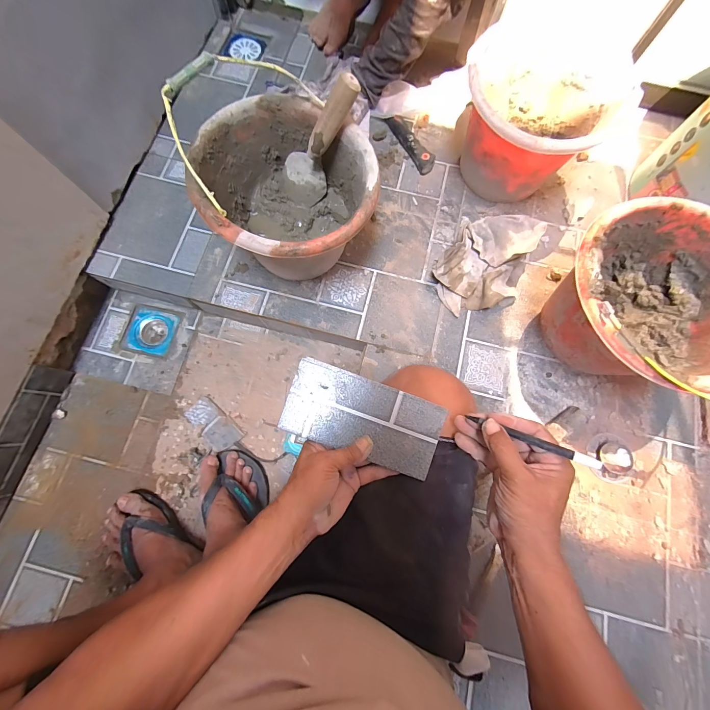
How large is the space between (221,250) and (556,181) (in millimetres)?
749

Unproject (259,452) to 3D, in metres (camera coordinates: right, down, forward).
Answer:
(-0.194, 0.199, 0.636)

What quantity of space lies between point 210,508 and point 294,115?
677mm

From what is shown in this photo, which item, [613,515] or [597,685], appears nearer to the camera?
[597,685]

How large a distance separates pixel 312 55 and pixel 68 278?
785 millimetres

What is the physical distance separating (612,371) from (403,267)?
0.450 metres

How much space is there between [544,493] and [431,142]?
767 mm

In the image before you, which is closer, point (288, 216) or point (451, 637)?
point (451, 637)

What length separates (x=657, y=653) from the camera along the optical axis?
1.633 ft

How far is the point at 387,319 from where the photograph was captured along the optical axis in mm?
622

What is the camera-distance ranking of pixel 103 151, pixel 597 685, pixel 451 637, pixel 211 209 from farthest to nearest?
pixel 103 151 > pixel 211 209 > pixel 451 637 > pixel 597 685

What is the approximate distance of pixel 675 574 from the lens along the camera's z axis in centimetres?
52.2

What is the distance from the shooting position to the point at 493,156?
23.00 inches

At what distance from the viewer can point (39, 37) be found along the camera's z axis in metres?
0.502

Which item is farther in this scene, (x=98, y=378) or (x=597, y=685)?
(x=98, y=378)

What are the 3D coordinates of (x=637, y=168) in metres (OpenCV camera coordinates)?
(0.631, -0.417, 0.697)

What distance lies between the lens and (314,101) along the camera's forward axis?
1.650ft

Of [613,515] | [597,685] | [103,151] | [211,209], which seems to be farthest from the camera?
[103,151]

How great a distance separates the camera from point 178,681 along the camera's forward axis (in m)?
0.265

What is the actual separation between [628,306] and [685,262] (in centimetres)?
9.9

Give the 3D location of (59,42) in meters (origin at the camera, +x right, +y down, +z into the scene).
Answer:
(-0.499, -0.530, 0.528)

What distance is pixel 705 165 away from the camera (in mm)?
542

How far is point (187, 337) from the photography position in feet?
2.279
